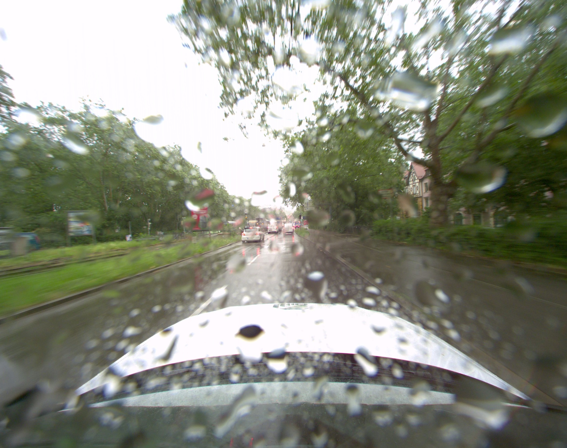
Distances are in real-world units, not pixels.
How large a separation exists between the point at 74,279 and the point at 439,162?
14.8 metres

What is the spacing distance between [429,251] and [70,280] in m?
12.4

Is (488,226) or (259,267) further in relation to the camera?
(488,226)

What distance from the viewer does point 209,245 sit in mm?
14416

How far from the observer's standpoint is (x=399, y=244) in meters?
12.4

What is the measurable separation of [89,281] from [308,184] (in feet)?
66.9

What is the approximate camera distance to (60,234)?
27.2m

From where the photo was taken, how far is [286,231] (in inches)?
1348

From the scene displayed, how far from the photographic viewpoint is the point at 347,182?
24496mm

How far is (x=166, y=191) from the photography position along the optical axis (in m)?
42.4

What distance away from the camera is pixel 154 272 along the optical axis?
7716 mm

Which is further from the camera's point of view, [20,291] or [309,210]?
[309,210]

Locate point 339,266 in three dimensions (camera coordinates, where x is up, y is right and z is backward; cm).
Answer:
(-154, 185, -751)

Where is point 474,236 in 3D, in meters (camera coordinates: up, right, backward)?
(-0.47, 6.64, -7.52)

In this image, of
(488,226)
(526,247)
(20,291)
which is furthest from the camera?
(488,226)

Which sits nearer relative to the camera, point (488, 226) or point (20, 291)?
point (20, 291)

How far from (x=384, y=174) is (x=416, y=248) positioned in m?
15.7

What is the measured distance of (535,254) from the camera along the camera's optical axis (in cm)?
560

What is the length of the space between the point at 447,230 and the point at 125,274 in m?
12.2

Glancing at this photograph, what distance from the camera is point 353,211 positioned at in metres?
23.4

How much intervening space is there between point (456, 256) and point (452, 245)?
1220 millimetres

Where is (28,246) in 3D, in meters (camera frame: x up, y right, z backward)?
(-1.33, -14.58, -11.93)

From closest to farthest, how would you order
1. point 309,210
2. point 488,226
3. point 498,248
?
point 498,248
point 488,226
point 309,210
